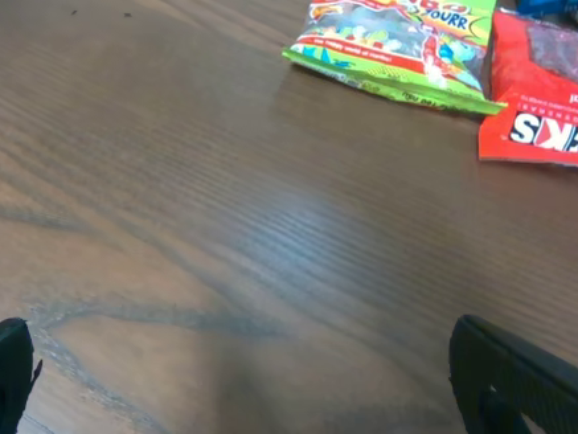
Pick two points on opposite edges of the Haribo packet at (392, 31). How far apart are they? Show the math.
True size ≈ 13.1 cm
Edges: (308, 11), (485, 54)
Size in pixels = sqrt((485 - 308)^2 + (54 - 11)^2) = 182 px
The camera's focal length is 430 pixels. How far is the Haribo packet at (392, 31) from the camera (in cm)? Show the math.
Distance from the camera = focal length * true size / size in pixels = 430 * 13.1 / 182 = 31.0 cm
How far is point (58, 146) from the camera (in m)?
0.243
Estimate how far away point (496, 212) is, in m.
0.252
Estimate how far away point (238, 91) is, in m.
0.283
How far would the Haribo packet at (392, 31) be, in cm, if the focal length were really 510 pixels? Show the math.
Distance from the camera = focal length * true size / size in pixels = 510 * 13.1 / 182 = 36.7 cm
